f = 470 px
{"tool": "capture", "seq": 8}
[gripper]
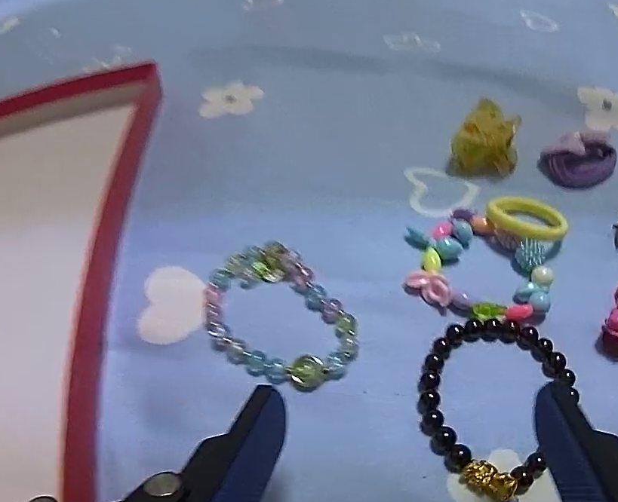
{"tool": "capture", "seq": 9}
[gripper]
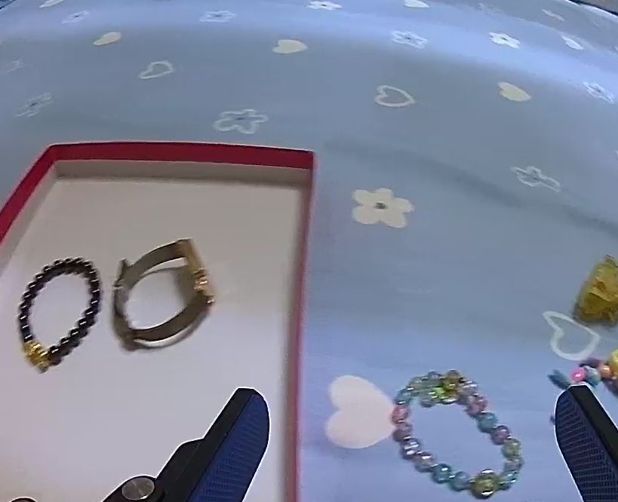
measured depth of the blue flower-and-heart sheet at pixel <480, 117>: 15.7 in
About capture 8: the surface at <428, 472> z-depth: 5.1 in
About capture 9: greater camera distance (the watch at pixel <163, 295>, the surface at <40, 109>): the surface at <40, 109>
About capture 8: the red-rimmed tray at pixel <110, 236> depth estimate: 7.4 in
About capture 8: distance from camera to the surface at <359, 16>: 12.8 in
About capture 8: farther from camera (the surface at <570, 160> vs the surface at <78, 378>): the surface at <570, 160>
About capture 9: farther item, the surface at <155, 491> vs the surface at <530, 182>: the surface at <530, 182>
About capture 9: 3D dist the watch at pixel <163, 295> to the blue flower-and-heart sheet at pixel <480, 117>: 12.4 in
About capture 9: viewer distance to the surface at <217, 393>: 8.6 in
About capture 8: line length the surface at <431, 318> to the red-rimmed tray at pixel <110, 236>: 5.4 in
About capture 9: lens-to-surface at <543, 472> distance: 7.2 in
